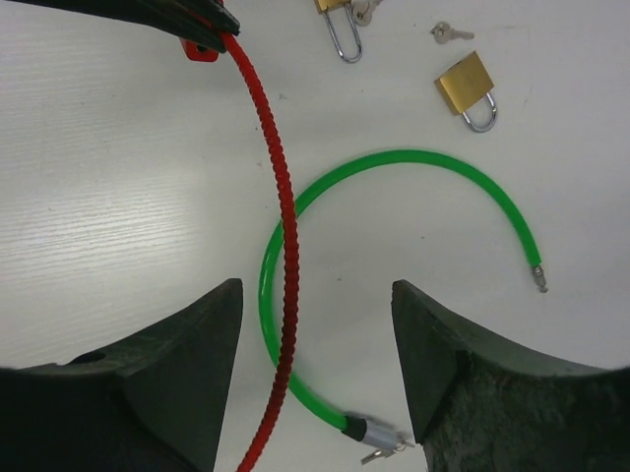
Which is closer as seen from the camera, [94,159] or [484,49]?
[94,159]

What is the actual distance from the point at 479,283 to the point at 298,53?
0.292 m

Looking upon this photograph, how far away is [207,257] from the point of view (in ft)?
1.094

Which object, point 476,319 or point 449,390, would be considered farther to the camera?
point 476,319

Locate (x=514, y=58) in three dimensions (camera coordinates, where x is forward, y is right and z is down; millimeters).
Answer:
(386, 198, -185)

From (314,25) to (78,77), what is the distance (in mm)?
195

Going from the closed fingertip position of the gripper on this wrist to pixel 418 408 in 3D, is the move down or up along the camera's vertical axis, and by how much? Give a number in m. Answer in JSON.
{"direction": "down", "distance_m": 0.030}

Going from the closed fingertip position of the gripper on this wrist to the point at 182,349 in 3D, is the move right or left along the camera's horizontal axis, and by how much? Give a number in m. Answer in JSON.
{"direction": "left", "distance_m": 0.030}

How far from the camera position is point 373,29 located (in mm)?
346

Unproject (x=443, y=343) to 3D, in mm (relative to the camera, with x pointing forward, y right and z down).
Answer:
(87, 28, 23)

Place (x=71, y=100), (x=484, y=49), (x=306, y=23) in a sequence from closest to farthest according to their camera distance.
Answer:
1. (x=71, y=100)
2. (x=306, y=23)
3. (x=484, y=49)

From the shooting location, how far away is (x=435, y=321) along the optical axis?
98 mm

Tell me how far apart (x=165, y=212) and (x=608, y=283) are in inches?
19.68

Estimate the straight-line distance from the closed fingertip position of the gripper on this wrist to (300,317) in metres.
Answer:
0.220

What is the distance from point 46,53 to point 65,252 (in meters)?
0.151

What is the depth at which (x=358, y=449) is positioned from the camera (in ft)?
1.304

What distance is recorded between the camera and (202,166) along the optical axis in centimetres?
32.3

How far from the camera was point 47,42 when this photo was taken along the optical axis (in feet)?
0.932

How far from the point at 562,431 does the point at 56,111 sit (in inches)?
14.05

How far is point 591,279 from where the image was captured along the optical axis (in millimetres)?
449

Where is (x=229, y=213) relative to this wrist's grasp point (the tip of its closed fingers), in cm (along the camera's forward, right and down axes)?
(18.5, -7.6, -4.2)

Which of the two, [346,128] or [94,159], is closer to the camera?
[94,159]

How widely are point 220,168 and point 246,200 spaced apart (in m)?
0.035

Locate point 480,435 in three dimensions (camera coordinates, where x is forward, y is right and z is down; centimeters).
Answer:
(7.0, 3.0, 3.6)

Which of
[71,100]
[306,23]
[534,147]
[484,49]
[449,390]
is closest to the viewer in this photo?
[449,390]

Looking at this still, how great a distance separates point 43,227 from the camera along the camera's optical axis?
11.77 inches

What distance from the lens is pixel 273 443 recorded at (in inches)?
14.60
